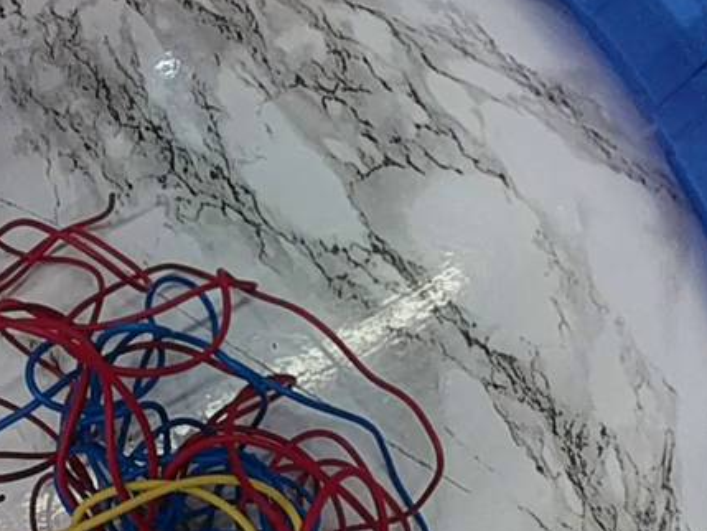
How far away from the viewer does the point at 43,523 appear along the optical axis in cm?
13.9

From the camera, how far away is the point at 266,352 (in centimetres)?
16.3

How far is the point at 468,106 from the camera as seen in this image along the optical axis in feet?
0.639

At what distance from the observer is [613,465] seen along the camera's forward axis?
17.0 cm

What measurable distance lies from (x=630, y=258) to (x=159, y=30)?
18.8 cm

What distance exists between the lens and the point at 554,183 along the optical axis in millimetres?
192

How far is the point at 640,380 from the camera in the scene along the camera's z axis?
17.9 cm

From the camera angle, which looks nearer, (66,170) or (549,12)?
(66,170)

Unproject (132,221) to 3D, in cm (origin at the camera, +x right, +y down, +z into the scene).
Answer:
(-6.8, -1.4, 16.7)

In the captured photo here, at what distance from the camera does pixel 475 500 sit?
161mm

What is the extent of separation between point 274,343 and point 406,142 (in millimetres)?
79

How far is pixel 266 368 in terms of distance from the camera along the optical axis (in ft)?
0.530

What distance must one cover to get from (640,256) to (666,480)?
8.0 centimetres

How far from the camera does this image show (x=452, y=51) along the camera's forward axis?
0.657 ft

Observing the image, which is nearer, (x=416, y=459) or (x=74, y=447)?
(x=74, y=447)

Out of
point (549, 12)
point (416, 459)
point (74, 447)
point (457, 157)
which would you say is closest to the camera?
point (74, 447)

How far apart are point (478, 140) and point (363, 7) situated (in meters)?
0.067

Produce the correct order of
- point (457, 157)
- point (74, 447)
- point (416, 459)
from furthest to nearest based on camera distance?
point (457, 157) > point (416, 459) > point (74, 447)

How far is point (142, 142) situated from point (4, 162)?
0.050 m

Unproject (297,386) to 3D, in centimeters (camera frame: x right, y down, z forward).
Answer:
(-1.6, 3.5, 16.1)

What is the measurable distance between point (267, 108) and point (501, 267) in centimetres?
9.2

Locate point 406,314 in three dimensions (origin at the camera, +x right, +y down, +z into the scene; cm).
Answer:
(1.6, 1.5, 17.2)
